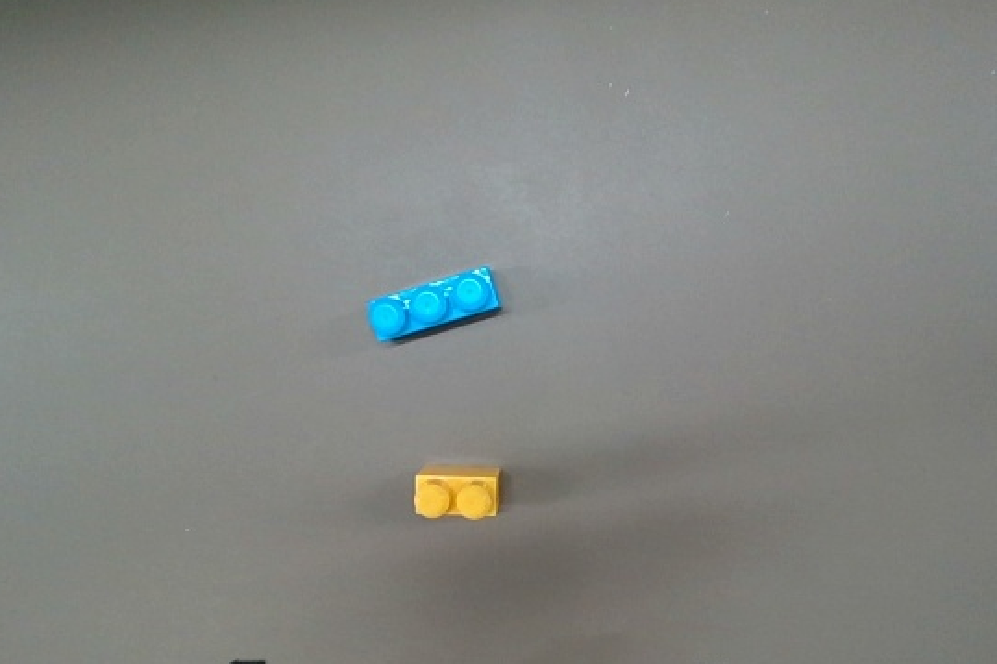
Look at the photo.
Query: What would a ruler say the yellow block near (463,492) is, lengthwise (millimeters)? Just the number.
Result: 61
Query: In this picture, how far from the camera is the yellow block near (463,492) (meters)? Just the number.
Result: 0.542
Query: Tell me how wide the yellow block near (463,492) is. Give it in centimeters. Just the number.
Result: 3.7
